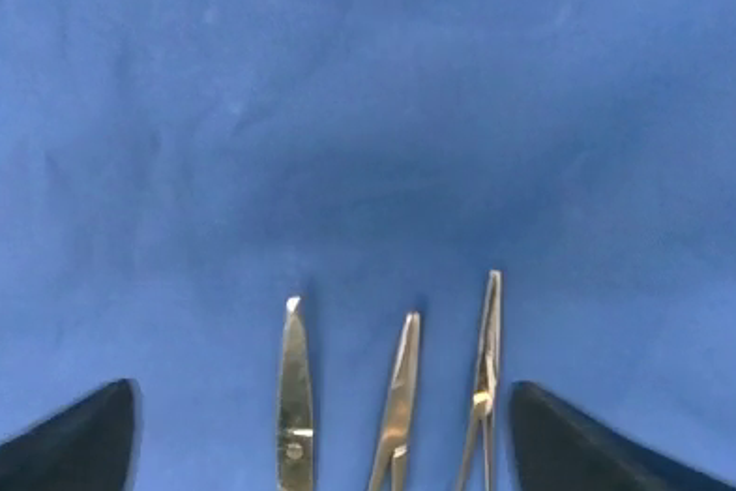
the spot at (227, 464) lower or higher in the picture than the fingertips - Lower.
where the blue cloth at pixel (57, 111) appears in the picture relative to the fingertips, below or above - Above.
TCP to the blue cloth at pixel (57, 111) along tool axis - 6 cm.
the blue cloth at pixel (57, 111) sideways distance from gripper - Left 6 cm.
